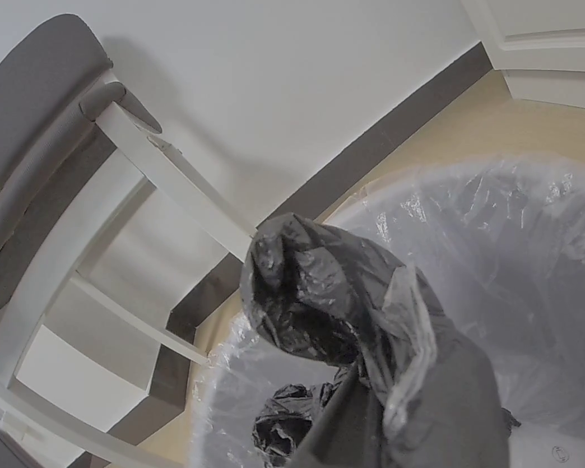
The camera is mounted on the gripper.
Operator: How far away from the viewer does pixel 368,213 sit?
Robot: 167 millimeters
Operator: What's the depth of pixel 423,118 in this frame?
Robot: 702 millimeters
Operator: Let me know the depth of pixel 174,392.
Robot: 689 millimeters
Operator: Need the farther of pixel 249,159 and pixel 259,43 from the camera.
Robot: pixel 249,159
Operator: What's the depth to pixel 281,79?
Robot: 644 millimeters
